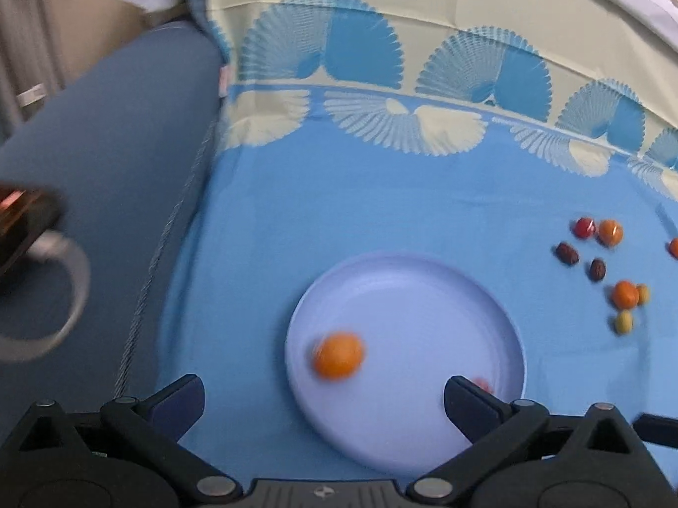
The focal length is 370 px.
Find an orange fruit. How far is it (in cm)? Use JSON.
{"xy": [338, 355], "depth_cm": 26.7}
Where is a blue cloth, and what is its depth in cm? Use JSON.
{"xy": [313, 198], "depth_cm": 42.1}
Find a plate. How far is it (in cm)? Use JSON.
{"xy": [427, 324], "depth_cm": 31.4}
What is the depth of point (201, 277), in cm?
33.2
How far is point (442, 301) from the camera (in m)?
0.327
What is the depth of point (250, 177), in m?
0.439
